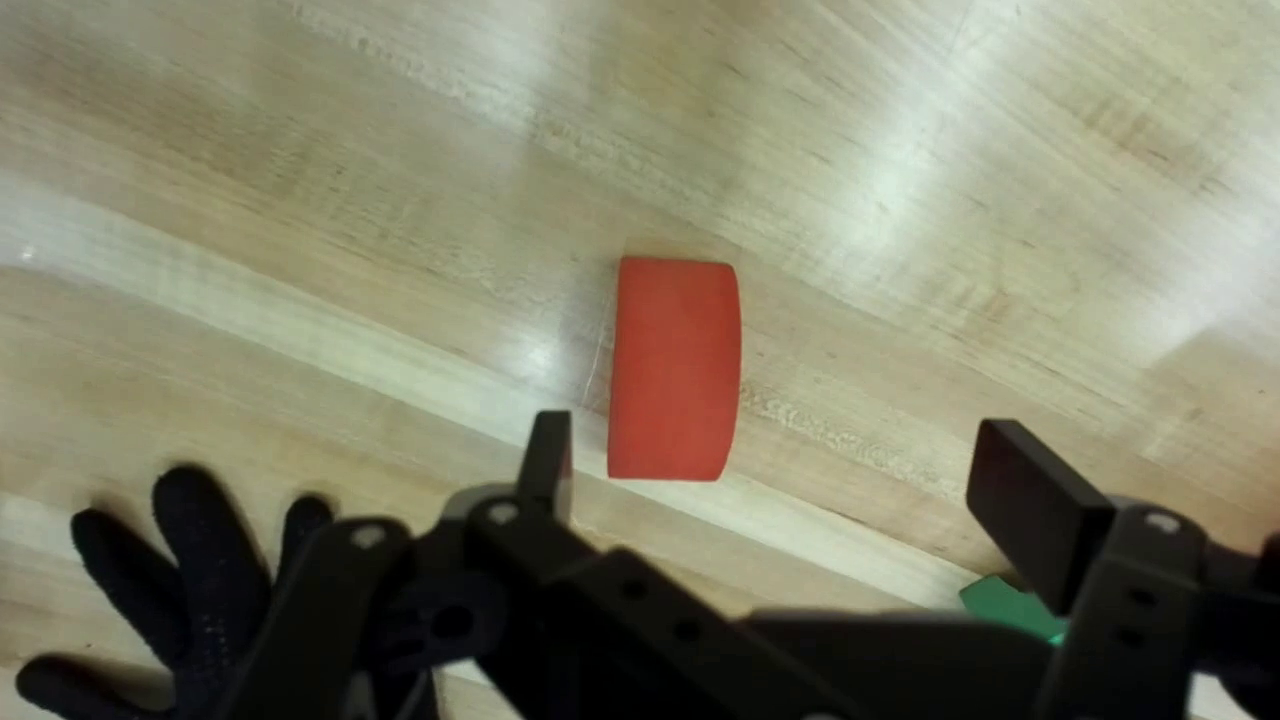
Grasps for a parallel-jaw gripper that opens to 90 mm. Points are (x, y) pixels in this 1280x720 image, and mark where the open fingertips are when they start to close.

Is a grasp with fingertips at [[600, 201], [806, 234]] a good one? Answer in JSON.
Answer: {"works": false, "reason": "misses"}

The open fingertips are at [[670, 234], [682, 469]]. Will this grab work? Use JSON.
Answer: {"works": true}

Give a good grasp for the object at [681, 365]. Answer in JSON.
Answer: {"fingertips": [[575, 352], [760, 365]]}

